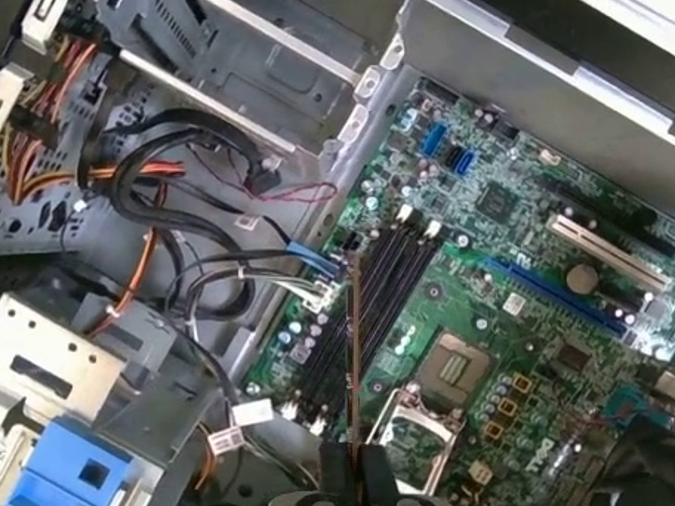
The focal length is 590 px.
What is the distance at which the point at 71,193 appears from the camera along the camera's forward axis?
35.0 centimetres

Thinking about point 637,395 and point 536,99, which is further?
point 637,395

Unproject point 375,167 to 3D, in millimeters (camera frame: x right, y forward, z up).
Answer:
(24, 388, 55)

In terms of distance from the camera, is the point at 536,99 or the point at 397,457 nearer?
the point at 536,99

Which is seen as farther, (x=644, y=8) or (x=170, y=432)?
(x=644, y=8)

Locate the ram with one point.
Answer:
(354,351)

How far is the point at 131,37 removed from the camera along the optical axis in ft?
0.937

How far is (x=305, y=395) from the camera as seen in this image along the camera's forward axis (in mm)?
387

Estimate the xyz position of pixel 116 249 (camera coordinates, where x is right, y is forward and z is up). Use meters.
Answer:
(-0.153, 0.396, 0.002)

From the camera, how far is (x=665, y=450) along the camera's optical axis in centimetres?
31.6

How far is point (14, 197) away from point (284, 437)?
0.235m

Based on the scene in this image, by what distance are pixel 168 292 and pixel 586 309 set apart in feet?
0.906

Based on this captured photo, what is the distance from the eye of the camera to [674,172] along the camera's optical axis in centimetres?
32.9

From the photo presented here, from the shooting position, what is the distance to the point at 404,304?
0.388m

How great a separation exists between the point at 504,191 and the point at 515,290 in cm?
6.6

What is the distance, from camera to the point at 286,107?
1.319ft

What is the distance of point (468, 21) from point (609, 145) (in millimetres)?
153

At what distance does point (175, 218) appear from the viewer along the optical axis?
13.22 inches
